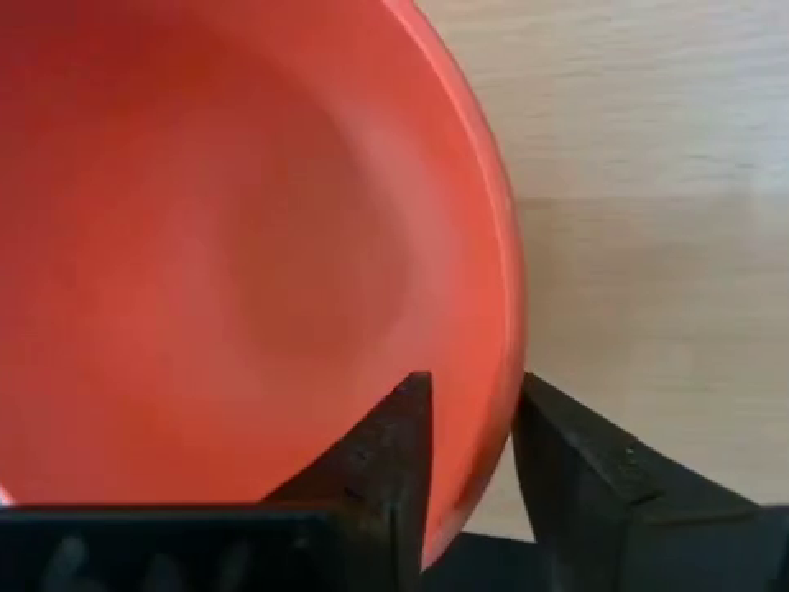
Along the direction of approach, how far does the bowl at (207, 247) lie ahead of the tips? Around 6 cm.
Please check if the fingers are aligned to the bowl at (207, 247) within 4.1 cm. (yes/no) No.
